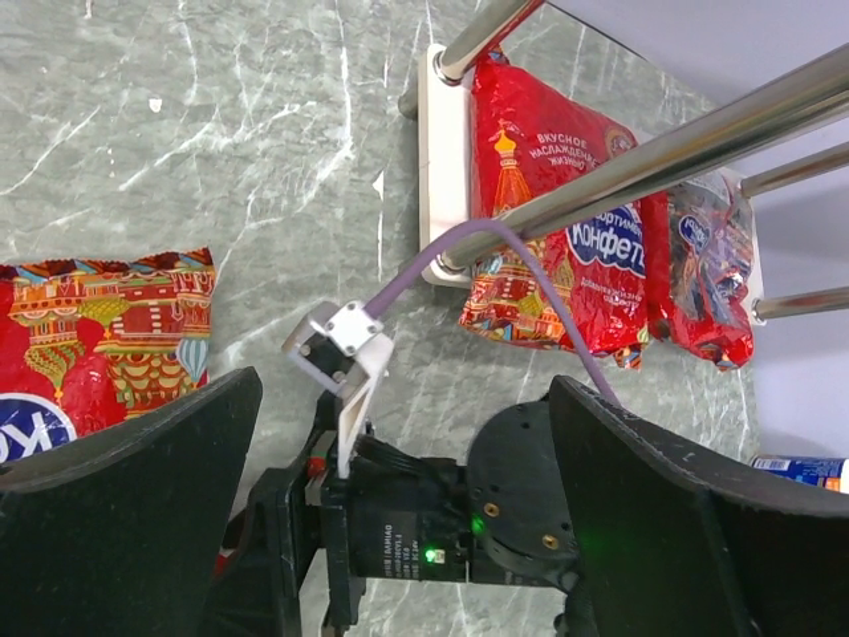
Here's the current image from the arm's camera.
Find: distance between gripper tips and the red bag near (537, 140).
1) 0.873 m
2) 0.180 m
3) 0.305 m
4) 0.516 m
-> 3
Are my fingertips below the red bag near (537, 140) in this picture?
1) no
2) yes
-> 2
